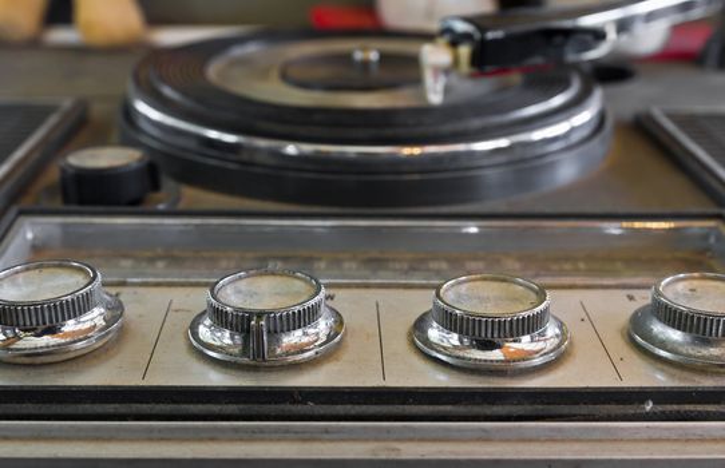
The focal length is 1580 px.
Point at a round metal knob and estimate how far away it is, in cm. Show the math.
Location: (266, 318)
Endpoints: (191, 322), (341, 317)
Span in the image = √((341 - 191)² + (322 - 317)²) = 150 px
Physical span ≈ 4.4 cm
Depth = focal length × physical span / span in the image = 1580 × 4.4 / 150 = 46.3 cm
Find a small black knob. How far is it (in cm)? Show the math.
Location: (107, 177)
Endpoints: (60, 178), (159, 175)
Span in the image = √((159 - 60)² + (178 - 175)²) = 99 px
Physical span ≈ 3.5 cm
Depth = focal length × physical span / span in the image = 1580 × 3.5 / 99 = 55.9 cm
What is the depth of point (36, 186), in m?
0.589
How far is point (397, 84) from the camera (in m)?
0.646
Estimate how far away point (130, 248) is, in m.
0.541
